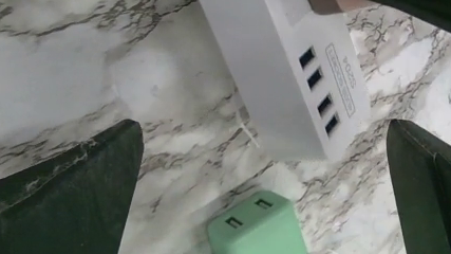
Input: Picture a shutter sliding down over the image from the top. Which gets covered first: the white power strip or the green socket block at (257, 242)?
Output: The white power strip
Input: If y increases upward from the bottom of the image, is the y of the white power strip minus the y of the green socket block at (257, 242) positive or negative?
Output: Positive
